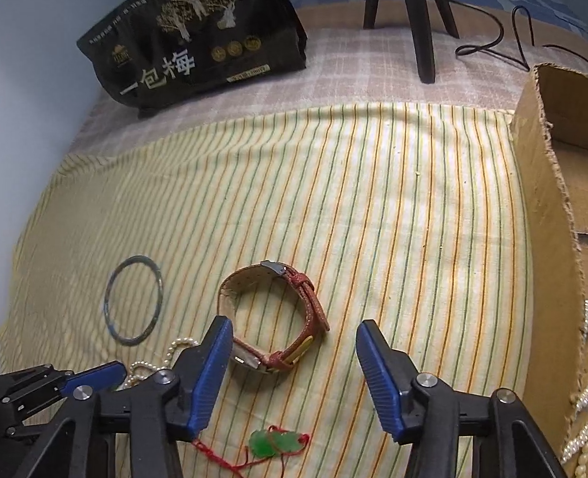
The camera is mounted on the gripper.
Checking the pendant at (x=276, y=442) against the spot at pixel (x=480, y=398), the one with less depth is the spot at pixel (x=480, y=398).
The camera's distance to the watch at (x=274, y=320) comes out to 16 cm.
The Euclidean distance from the black printed bag at (x=195, y=31) to the spot at pixel (x=313, y=441) measures 34 cm.
The black printed bag at (x=195, y=31) is at a depth of 21 cm.
